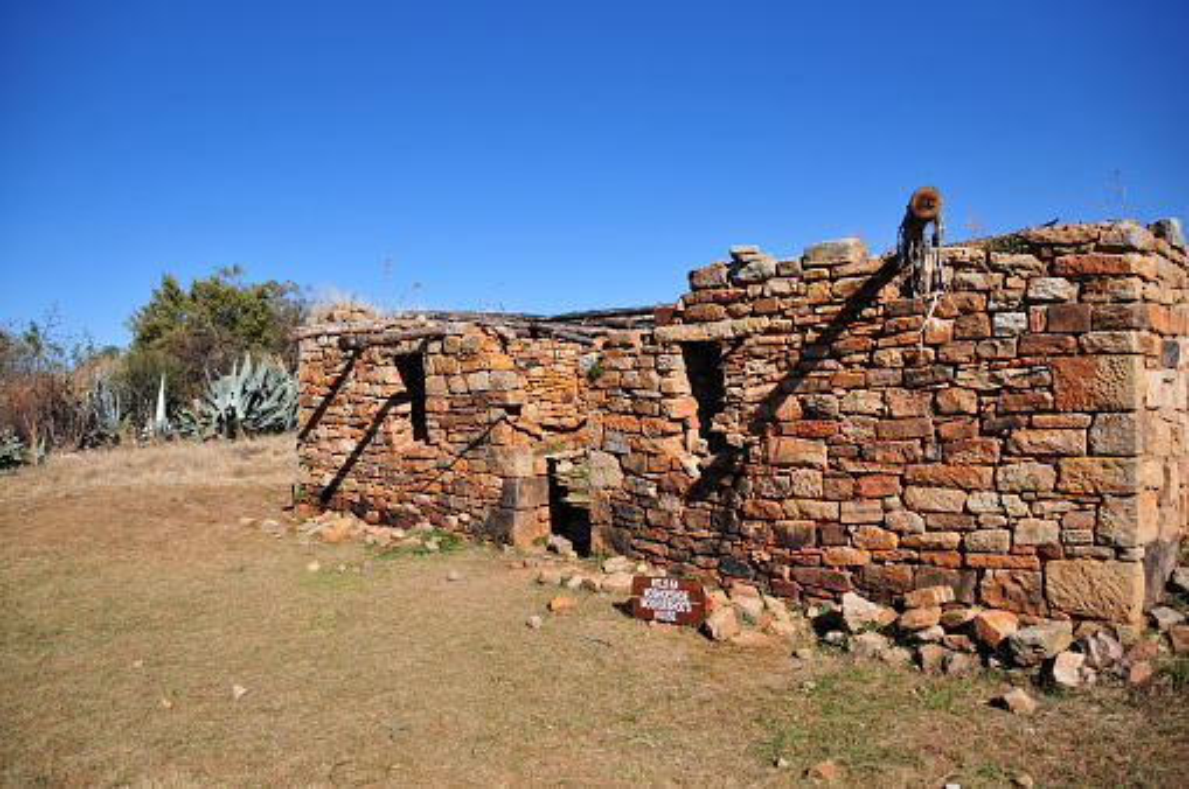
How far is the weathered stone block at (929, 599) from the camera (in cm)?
566.6
